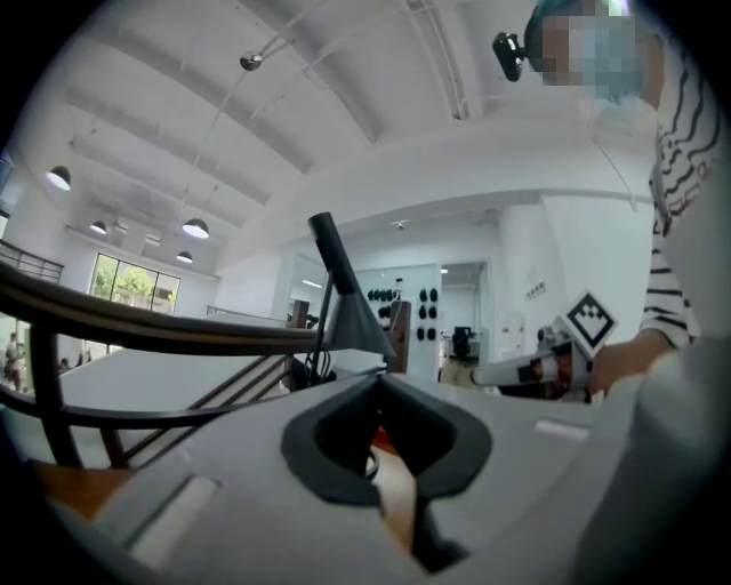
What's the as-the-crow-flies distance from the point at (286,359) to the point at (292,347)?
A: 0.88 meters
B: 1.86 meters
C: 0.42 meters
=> B
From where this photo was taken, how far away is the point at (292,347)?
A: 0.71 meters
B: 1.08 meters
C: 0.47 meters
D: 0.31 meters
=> C
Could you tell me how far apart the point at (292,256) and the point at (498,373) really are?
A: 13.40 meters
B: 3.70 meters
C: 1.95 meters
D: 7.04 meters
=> B
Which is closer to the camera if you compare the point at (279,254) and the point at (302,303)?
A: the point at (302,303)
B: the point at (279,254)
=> A
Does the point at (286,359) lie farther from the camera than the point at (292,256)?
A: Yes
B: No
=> B
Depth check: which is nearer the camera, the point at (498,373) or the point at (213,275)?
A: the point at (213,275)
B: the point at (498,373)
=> B
